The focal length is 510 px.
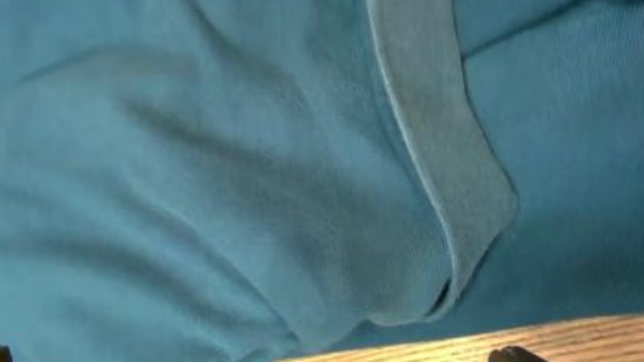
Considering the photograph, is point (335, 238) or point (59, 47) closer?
point (335, 238)

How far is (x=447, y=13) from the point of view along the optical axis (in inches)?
7.47

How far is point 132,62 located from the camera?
0.220 meters

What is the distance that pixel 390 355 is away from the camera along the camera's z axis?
0.744 feet

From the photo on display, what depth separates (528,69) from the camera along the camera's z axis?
0.616 feet

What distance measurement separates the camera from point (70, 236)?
0.735 ft

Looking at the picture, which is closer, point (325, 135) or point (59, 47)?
point (325, 135)

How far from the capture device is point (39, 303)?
22.9 cm

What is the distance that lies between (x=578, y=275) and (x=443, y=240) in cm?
4.5

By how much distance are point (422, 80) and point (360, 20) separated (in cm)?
3.2

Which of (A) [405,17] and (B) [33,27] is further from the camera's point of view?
(B) [33,27]

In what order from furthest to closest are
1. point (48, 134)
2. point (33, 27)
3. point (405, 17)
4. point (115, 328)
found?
point (33, 27), point (48, 134), point (115, 328), point (405, 17)

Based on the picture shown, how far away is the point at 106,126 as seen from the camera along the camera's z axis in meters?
0.219

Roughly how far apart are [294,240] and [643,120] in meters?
0.121

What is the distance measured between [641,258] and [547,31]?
81mm

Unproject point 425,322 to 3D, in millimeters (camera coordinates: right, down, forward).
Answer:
(41, 56, 208)

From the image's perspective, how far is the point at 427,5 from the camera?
18.8 cm

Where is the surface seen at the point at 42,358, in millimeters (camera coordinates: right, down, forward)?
(-142, 91, 238)

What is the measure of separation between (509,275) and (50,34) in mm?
249

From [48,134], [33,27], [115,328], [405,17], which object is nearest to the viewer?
[405,17]

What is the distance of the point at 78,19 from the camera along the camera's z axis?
247 mm

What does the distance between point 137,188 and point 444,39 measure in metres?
0.137

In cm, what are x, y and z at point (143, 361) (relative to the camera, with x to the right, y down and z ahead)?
(-7.6, 7.7, 20.6)
